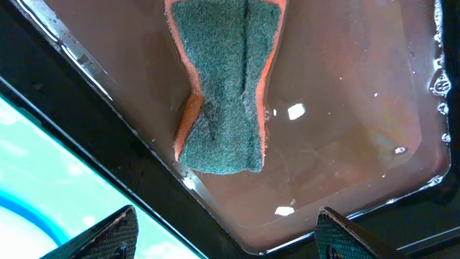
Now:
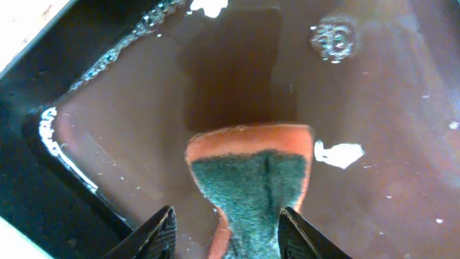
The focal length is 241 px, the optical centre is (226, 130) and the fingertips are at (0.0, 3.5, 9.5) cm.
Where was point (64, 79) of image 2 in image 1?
out of view
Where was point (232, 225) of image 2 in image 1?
[205, 86]
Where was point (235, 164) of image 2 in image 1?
[216, 0]
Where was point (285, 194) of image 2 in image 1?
[258, 44]
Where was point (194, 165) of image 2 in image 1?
[174, 4]
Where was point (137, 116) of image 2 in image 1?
out of view
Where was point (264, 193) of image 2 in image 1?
[240, 39]
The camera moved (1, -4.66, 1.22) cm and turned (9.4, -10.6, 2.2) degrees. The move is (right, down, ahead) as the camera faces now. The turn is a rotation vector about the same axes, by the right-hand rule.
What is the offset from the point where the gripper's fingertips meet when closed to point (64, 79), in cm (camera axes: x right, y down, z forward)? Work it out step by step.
Match in image 1: out of view, so can't triangulate
Depth by eye ≈ 9.9 cm
Right of the camera ≈ -6.8 cm
Down from the camera ≈ -2.2 cm
From the fingertips = (right, down, depth) − fingertips = (-6.8, -2.2, 9.9) − (0.0, 3.5, 9.5) = (-6.8, -5.7, 0.4) cm
Between the fingers? no
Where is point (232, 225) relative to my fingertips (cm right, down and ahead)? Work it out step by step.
Match in image 1: (205, 86)
Lens distortion: small
Without the rotation = (205, 86) rotated by (-9.4, 10.6, -2.2) degrees = (249, 126)
Disparity in y = 126 − 225 = -99 px
Pixels from centre = 126 − 130 = -4 px
Depth = (focal length × move down − pixels from centre × move ahead) / disparity = (241 × (-4.66) − (-4) × 1.22) / (-99) = (-1123.06 − (-4.88)) / (-99) = -1118.18 / (-99) = 11.3 cm
Right of the camera = (x − centre x) × depth / focal length = (232 − 226) × 11.3 / 241 = 0.3 cm
Down from the camera = (y − centre y) × depth / focal length = (225 − 130) × 11.3 / 241 = 4.5 cm
From the fingertips = (right, down, depth) − fingertips = (0.3, 4.5, 11.3) − (0.0, 3.5, 9.5) = (0.3, 1.0, 1.8) cm
Between the fingers? maybe
